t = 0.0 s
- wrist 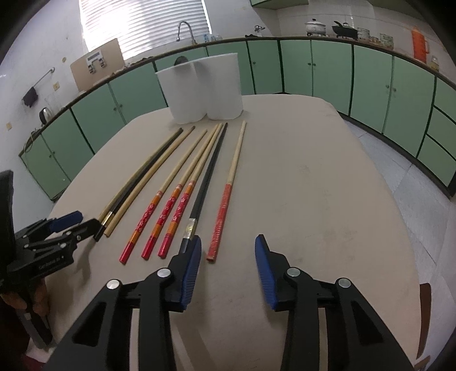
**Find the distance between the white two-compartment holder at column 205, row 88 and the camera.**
26.4 centimetres

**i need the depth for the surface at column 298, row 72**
144.2 centimetres

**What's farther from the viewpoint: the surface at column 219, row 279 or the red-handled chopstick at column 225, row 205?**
the red-handled chopstick at column 225, row 205

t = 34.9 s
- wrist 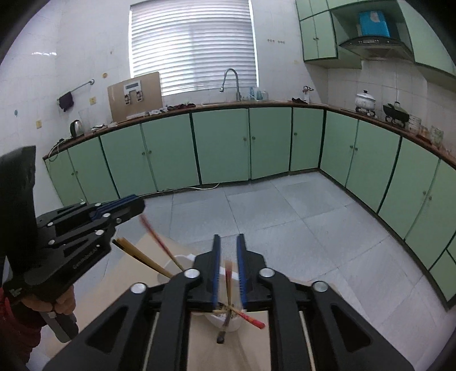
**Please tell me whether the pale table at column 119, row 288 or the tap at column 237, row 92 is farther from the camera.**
the tap

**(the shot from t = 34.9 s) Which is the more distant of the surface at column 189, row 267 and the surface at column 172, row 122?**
the surface at column 172, row 122

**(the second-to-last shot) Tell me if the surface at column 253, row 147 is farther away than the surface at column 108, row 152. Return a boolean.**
false

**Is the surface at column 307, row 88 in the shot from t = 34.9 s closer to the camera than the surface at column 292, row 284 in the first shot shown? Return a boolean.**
false

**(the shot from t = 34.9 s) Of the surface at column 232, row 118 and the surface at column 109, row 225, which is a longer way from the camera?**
the surface at column 232, row 118

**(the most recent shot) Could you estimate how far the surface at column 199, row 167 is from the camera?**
158.6 centimetres

